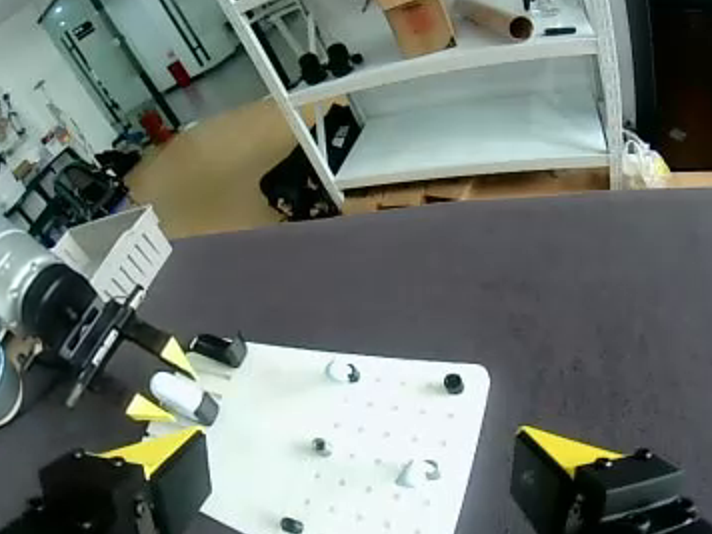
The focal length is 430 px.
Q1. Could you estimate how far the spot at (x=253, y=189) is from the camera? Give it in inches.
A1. Its depth is about 93.9 in.

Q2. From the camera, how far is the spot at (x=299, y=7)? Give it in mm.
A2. It's 1601 mm away.

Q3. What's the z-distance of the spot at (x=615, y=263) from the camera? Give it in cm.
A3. Depth: 29.2 cm.

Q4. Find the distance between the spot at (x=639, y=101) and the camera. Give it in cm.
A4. 128.7 cm or so.

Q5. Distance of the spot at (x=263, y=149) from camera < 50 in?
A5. No

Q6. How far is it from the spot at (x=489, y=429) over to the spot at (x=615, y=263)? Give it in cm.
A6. Close to 16.8 cm.

